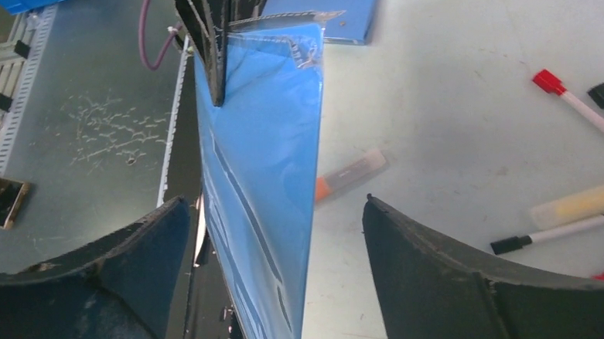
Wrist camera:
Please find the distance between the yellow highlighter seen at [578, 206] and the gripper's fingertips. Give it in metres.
0.331 meters
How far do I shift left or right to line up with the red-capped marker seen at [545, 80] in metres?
0.294 meters right
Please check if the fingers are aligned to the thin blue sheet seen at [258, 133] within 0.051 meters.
yep
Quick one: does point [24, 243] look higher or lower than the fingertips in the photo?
lower
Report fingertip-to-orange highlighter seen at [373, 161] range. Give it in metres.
0.266 meters
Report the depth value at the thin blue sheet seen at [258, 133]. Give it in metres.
0.141 meters
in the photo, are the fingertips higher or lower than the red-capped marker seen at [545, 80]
lower
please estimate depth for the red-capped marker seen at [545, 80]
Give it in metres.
0.360 meters
